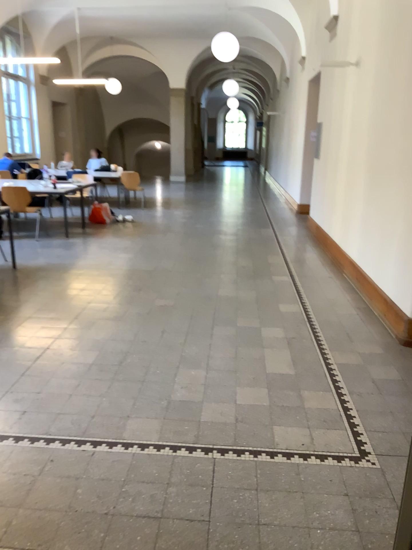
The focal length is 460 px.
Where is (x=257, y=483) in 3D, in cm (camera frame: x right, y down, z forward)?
(24, 98, 209)

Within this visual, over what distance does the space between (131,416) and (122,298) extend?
1979 millimetres

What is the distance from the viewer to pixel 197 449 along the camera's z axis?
231cm

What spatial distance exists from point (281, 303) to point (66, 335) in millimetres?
1999

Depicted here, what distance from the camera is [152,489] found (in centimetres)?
204

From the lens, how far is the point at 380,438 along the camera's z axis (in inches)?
95.3

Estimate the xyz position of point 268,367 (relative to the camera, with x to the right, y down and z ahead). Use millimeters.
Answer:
(439, 684, 3188)

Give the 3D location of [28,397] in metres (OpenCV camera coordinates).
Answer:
(-1.06, 0.77, 2.75)

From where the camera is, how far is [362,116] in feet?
16.1

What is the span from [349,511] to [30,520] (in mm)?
1330

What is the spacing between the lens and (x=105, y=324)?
12.6 ft

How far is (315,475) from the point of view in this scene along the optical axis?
84.6 inches

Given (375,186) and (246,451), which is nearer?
(246,451)

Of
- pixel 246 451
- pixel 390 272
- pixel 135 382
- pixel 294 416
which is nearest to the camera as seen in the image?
pixel 246 451

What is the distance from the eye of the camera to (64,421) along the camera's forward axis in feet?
8.28

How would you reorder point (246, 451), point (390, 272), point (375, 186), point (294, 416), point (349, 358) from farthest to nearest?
1. point (375, 186)
2. point (390, 272)
3. point (349, 358)
4. point (294, 416)
5. point (246, 451)

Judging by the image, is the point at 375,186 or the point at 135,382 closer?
the point at 135,382

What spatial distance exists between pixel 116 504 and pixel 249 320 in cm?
226

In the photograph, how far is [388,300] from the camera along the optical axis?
4.03 meters

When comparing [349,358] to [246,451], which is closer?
[246,451]

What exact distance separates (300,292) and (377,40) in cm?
253

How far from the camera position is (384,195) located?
427 centimetres

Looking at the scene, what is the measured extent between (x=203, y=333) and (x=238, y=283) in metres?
1.31
